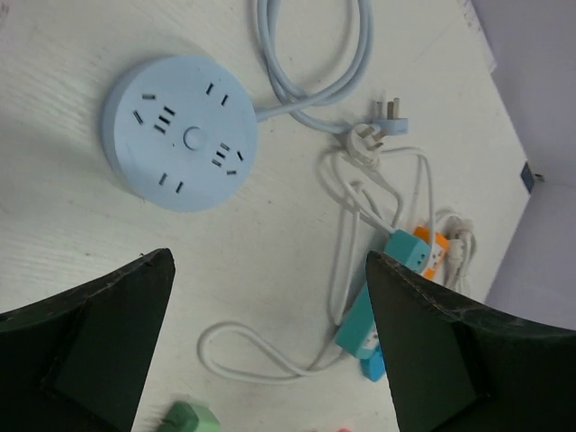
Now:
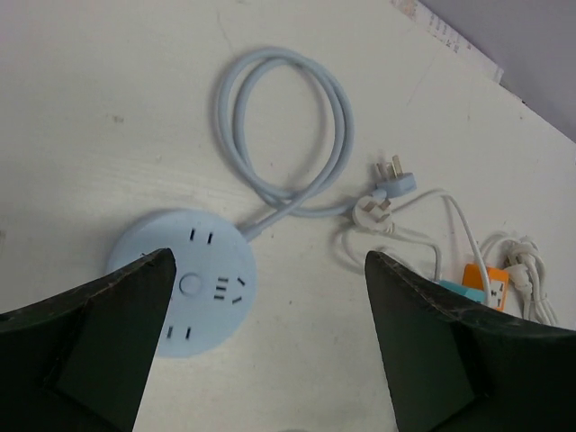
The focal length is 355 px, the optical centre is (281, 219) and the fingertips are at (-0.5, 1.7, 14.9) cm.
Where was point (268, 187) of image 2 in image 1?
[284, 78]
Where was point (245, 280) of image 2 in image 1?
[244, 156]
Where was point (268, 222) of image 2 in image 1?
[275, 111]
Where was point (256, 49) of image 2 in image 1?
out of view
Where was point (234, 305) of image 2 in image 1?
[228, 176]
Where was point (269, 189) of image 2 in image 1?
[284, 80]
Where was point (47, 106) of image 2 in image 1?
out of view
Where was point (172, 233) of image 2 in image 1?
[191, 79]
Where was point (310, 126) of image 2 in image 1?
[333, 38]
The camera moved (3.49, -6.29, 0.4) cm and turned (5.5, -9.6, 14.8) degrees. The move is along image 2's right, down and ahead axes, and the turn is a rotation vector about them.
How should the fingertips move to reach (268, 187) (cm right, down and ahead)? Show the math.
Same point in image 1: (284, 78)
Lens distortion: small
Corrected for the turn = (284, 78) rotated by (-5.5, 9.6, -14.8) degrees = (311, 111)
Disparity in y = 111 − 187 = -76 px
Pixels from centre = 111 − 219 = -108 px
Depth = (focal length × move down − pixels from centre × move ahead) / disparity = (355 × (-6.29) − (-108) × 0.4) / (-76) = (-2232.95 − (-43.2)) / (-76) = -2189.75 / (-76) = 28.8 cm
Right of the camera = (x − centre x) × depth / focal length = (268 − 281) × 28.8 / 355 = -1.1 cm
Down from the camera = (y − centre y) × depth / focal length = (187 − 219) × 28.8 / 355 = -2.6 cm
From the fingertips = (right, down, depth) − fingertips = (-1.1, -2.6, 28.8) − (-0.5, 1.7, 14.9) = (-0.6, -4.3, 13.9) cm
Between the fingers? no
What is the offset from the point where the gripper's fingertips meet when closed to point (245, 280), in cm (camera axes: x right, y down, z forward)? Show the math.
Same point in image 1: (244, 156)
Lens distortion: small
Corrected for the turn = (244, 156) rotated by (-5.5, 9.6, -14.8) degrees = (293, 194)
Disparity in y = 194 − 280 = -86 px
Pixels from centre = 194 − 219 = -25 px
Depth = (focal length × move down − pixels from centre × move ahead) / disparity = (355 × (-6.29) − (-25) × 0.4) / (-86) = (-2232.95 − (-10)) / (-86) = -2222.95 / (-86) = 25.8 cm
Right of the camera = (x − centre x) × depth / focal length = (245 − 281) × 25.8 / 355 = -2.6 cm
Down from the camera = (y − centre y) × depth / focal length = (280 − 219) × 25.8 / 355 = 4.4 cm
From the fingertips = (right, down, depth) − fingertips = (-2.6, 4.4, 25.8) − (-0.5, 1.7, 14.9) = (-2.1, 2.7, 10.9) cm
Between the fingers? no
